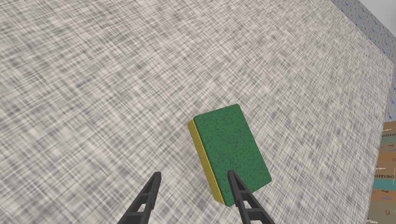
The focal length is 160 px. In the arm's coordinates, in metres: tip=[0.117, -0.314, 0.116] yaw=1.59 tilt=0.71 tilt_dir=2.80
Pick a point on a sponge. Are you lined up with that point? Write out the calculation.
Sponge: at (228, 151)
Spot straight below the gripper: (183, 172)
Error right in the picture: about 0.047 m
Error up in the picture: about 0.024 m
Picture right, in the arm's axes = (cos(yaw), sin(yaw)) = (cos(1.59), sin(1.59)) = (-0.019, 1.000)
Picture up, in the arm's axes = (-sin(yaw), cos(yaw)) = (-1.000, -0.019)
Move = error right * picture right + error up * picture up = 0.047 * (-0.019, 1.000) + 0.024 * (-1.000, -0.019) = (-0.025, 0.047) m
New position = tip + move = (0.117, -0.314) + (-0.025, 0.047) = (0.092, -0.267) m
Length of the move = sqrt((-0.025)^2 + 0.047^2) = 0.053 m
Lined up (within 0.02 m)? 0.053 >= 0.02, so no
